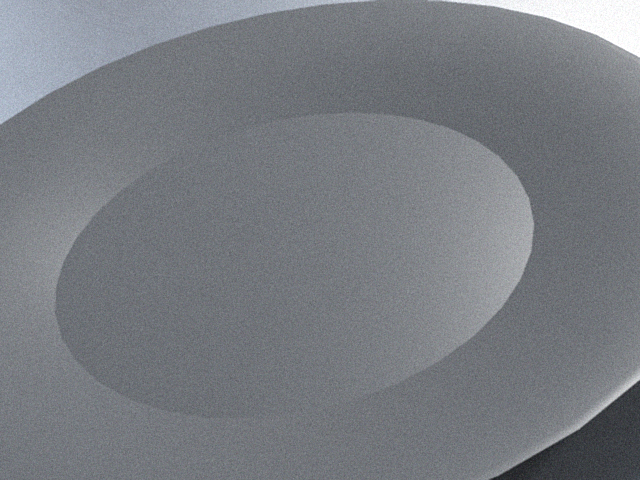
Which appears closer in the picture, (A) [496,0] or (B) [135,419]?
(B) [135,419]

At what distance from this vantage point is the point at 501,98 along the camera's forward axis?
1.421 ft

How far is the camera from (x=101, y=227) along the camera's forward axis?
42.5 cm

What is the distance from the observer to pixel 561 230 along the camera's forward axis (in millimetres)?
374

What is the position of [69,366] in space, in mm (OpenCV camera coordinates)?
(-73, 37, 369)

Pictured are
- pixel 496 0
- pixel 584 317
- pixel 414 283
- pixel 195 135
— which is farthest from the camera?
pixel 496 0

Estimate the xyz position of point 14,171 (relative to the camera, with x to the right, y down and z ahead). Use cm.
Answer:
(-10.8, -2.4, 44.4)

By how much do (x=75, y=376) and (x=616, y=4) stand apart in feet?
0.85

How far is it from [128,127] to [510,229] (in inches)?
6.10

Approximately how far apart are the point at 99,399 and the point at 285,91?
0.16 meters

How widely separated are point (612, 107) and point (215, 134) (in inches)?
5.60

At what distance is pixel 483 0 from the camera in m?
0.51

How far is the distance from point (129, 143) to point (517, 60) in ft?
0.47

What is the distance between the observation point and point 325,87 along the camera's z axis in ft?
1.52

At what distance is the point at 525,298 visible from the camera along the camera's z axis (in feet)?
1.16

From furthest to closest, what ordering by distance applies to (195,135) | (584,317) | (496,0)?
(496,0) > (195,135) > (584,317)

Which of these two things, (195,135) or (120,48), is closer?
(195,135)

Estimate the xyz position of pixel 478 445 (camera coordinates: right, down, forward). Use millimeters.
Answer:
(38, 49, 299)

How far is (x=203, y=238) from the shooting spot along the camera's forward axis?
1.342ft

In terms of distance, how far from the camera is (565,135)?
407 millimetres

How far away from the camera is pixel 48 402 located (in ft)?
1.15

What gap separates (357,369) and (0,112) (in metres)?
0.23
